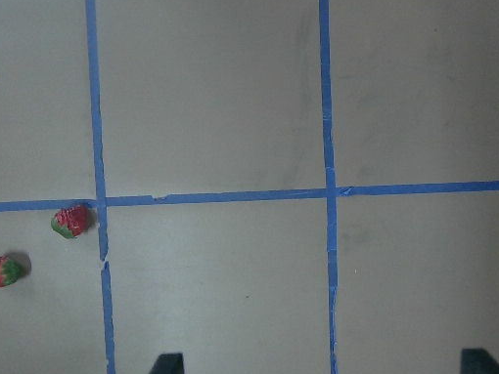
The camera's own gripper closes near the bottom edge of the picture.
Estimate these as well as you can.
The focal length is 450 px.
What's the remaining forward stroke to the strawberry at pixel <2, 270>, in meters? 0.293 m
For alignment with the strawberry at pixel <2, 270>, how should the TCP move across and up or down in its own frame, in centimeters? 30.3 cm left, 4.7 cm down
